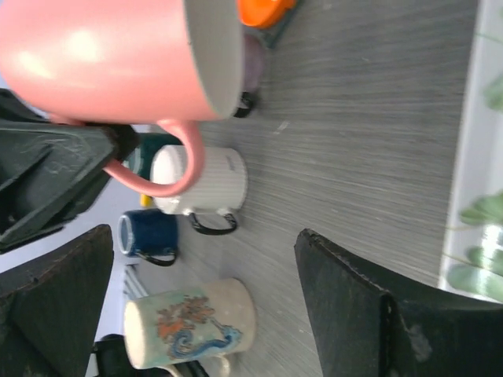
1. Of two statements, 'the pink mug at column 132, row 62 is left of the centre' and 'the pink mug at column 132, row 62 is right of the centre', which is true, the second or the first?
The first
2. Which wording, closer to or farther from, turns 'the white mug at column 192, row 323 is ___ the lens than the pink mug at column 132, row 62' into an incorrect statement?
Closer to
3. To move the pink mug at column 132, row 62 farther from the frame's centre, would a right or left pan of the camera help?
Right
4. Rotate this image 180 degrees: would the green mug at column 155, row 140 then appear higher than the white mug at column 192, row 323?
No
